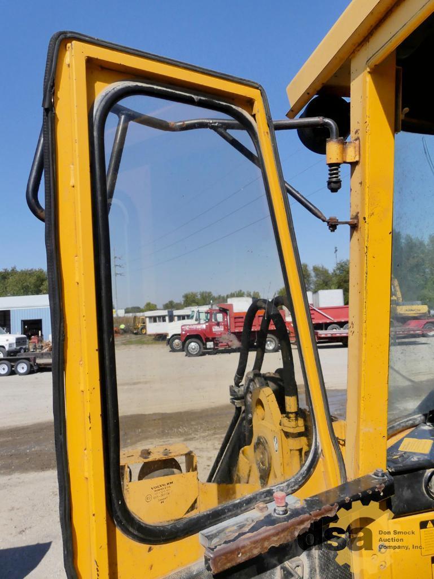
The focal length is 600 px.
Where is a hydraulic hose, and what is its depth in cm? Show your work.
Position in the image: (261, 343)
Edges: (258, 299), (287, 413)
Size in pixels = √((287 − 258)² + (413 − 299)²) = 118 px
True size ≈ 50.0 cm
Depth = focal length × true size / size in pixels = 600 × 50.0 / 118 = 254.2 cm
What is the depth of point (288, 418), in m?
2.535
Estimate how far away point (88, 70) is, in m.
1.921
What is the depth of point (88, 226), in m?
1.904
